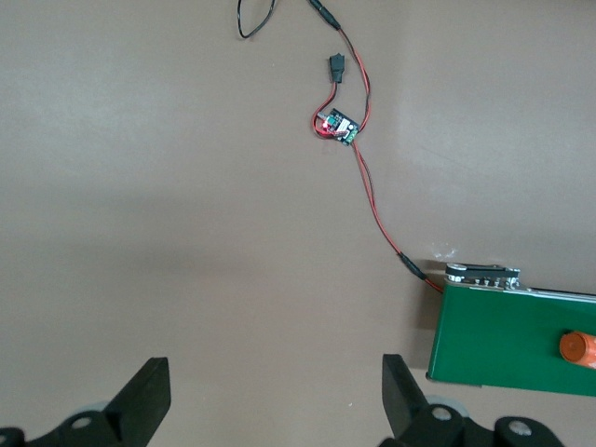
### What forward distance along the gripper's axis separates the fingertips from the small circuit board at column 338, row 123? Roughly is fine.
0.38 metres

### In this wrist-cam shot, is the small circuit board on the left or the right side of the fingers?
right

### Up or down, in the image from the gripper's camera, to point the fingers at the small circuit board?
up

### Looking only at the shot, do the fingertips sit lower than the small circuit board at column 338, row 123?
yes

